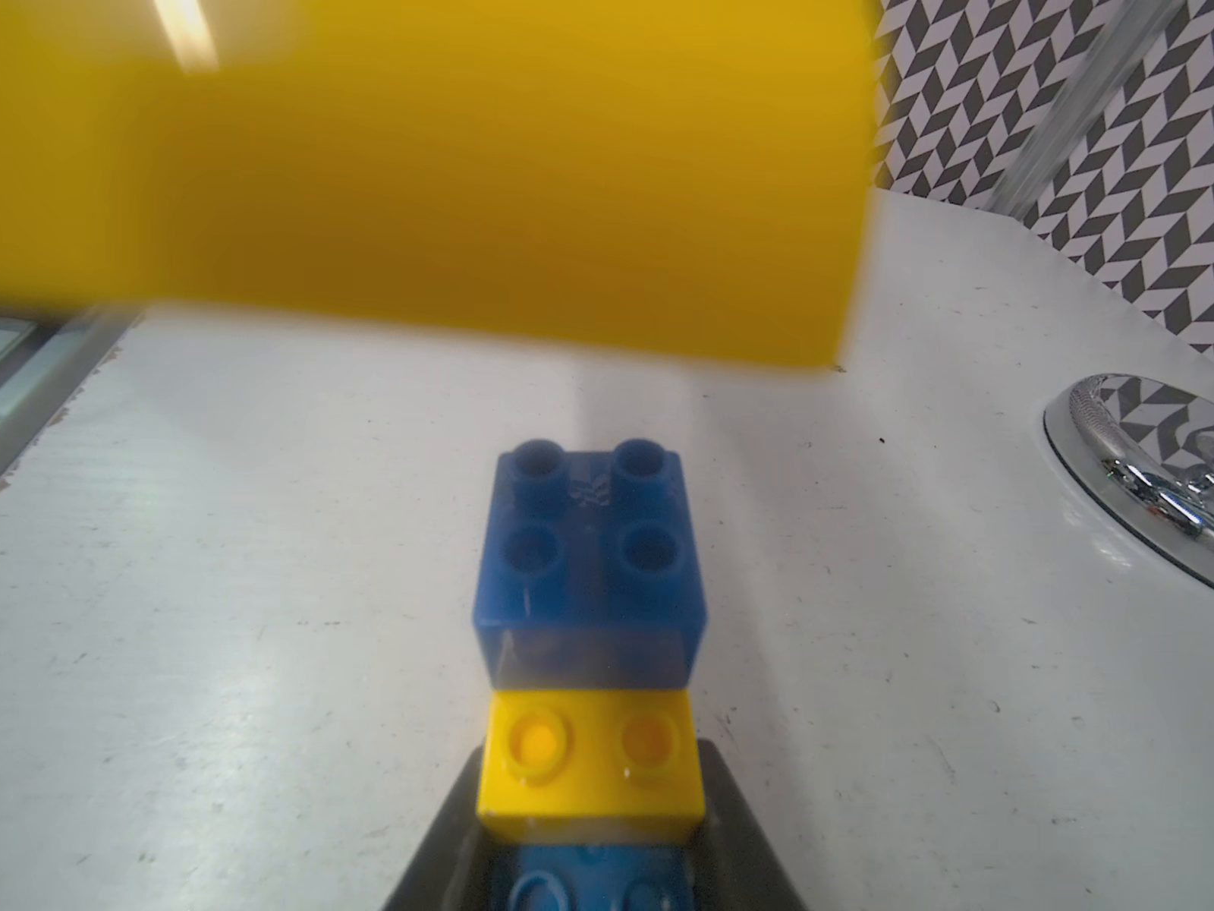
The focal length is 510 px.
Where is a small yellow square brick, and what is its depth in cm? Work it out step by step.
Pixel: (592, 757)
Opposite edges: (482, 766), (699, 766)
Size in pixels = 699 − 482 = 217 px
Actual size ≈ 3.0 cm
Distance from the camera = focal length × actual size ÷ size in pixels = 510 × 3.0 ÷ 217 = 7.1 cm
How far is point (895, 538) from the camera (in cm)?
20.1
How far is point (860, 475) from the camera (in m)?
0.22
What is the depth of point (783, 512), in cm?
19.7
